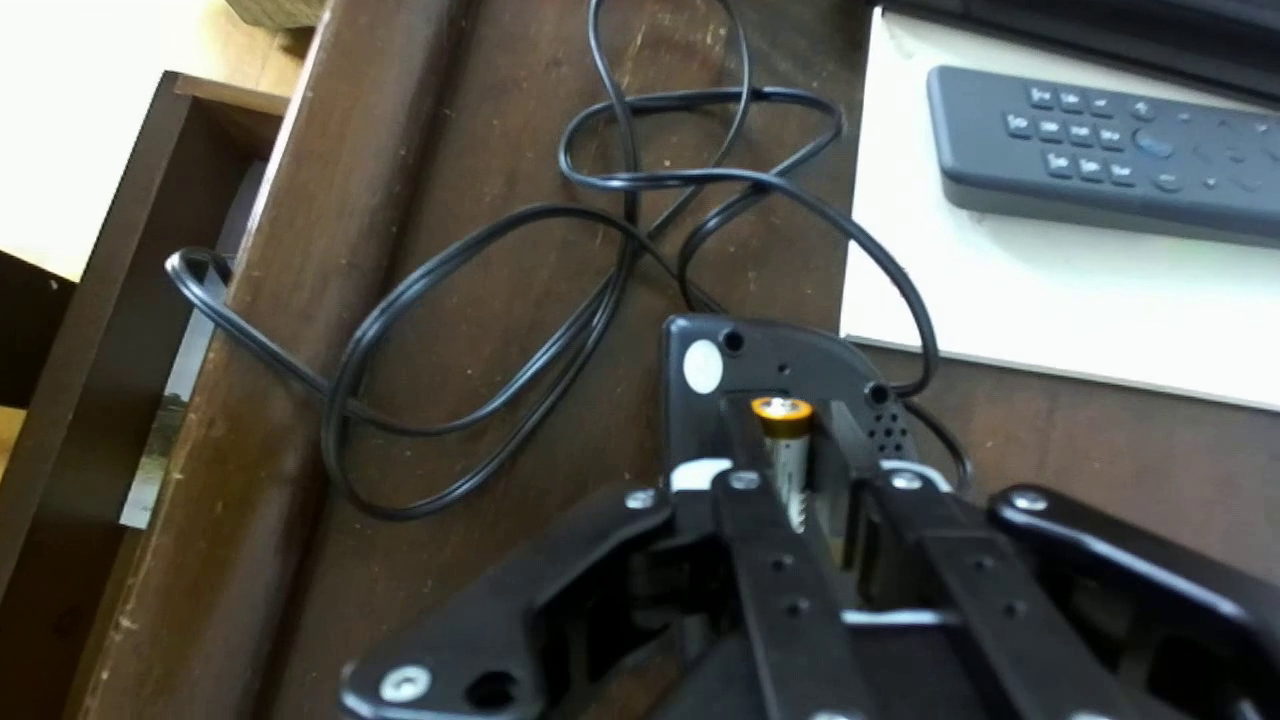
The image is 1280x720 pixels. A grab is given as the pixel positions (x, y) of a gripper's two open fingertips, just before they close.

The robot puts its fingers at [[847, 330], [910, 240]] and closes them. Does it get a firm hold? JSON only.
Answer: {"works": true}

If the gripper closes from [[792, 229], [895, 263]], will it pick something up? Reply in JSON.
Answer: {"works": false, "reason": "too_narrow"}

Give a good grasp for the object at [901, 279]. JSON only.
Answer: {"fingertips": [[722, 271], [796, 171]]}

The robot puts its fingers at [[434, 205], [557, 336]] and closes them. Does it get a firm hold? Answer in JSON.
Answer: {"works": true}

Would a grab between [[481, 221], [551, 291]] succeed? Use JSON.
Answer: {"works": true}

